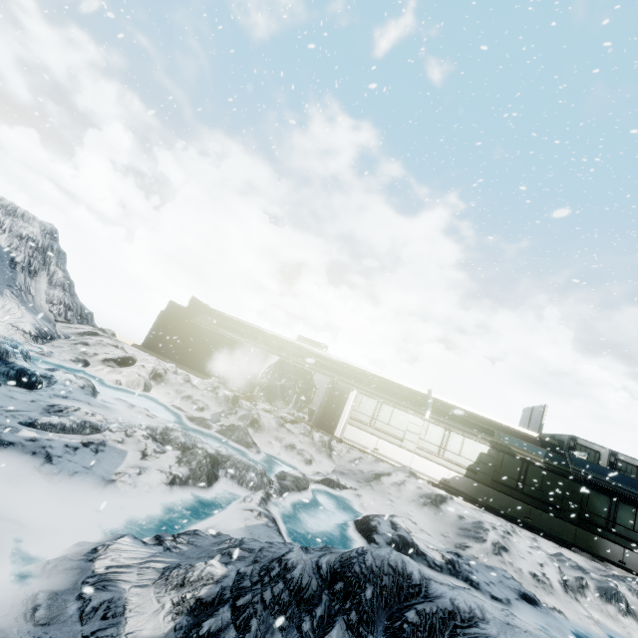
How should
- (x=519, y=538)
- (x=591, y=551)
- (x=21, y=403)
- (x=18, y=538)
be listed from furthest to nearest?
(x=591, y=551), (x=519, y=538), (x=21, y=403), (x=18, y=538)

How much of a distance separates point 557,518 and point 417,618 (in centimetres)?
1666

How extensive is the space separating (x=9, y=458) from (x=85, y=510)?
1453 millimetres

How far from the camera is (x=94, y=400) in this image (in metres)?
8.92

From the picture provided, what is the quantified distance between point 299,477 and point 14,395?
7131 mm

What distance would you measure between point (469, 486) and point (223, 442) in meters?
11.8

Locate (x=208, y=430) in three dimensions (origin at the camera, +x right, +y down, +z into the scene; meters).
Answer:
(-3.91, 3.95, 11.34)

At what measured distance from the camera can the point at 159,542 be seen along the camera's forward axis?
4.09 metres

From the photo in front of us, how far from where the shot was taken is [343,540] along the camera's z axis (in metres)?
7.39

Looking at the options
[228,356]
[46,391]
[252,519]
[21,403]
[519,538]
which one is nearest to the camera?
[252,519]

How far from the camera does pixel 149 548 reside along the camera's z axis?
3613mm

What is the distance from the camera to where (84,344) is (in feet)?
47.5

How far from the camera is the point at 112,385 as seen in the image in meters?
11.9

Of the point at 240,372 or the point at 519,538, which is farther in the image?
the point at 240,372

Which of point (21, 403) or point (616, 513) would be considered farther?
point (616, 513)

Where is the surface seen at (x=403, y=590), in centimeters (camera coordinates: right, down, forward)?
(72, 233, 274)

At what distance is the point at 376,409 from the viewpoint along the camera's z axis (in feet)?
56.1

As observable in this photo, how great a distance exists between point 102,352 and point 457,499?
687 inches

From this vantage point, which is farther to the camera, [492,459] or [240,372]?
[240,372]

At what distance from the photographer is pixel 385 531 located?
7.74 meters

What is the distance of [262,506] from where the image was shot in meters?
6.62

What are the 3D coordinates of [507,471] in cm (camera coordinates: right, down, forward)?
(894, 720, 1510)

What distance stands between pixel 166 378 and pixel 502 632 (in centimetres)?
1461
